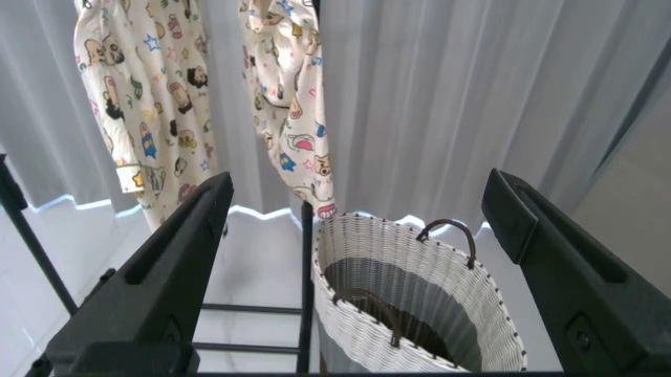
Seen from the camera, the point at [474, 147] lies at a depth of 1.42 m.
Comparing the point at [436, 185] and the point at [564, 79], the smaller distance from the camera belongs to the point at [564, 79].
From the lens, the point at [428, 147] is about 1.42 m away.
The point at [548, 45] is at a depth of 1.19 m.
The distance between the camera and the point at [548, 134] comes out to 1.38 m.
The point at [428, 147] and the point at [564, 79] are 0.55 m apart.
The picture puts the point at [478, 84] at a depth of 1.27 m.
